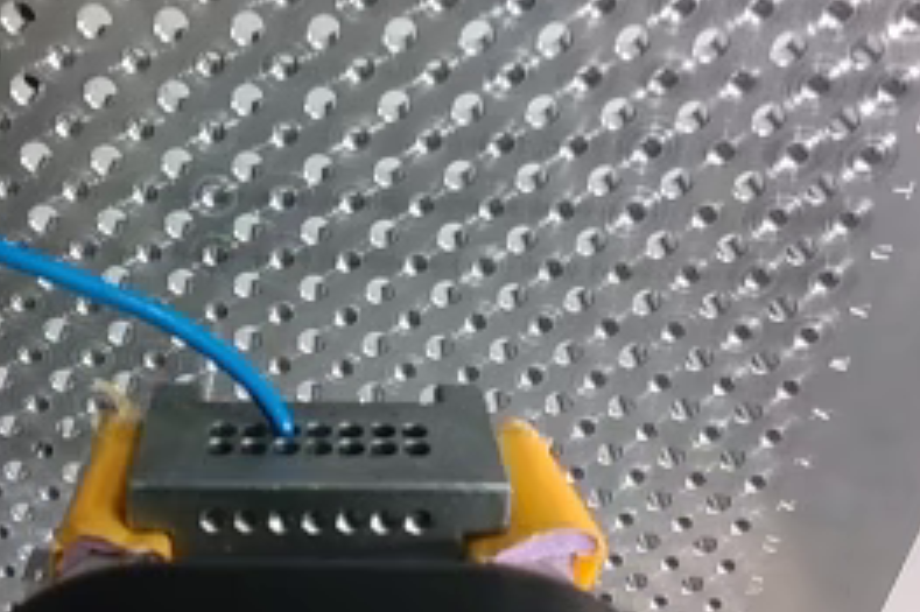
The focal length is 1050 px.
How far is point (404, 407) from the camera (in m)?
0.124
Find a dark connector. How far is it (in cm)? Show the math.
Pixel: (320, 456)
Opposite edges: (127, 470), (505, 470)
Size in the image = 505 − 127 = 378 px
Actual size ≈ 4.1 cm
Depth = focal length × actual size / size in the image = 1050 × 4.1 / 378 = 11.4 cm
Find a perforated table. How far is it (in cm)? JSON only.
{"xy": [610, 113], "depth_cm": 28.6}
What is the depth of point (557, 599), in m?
0.084
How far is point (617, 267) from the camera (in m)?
0.311
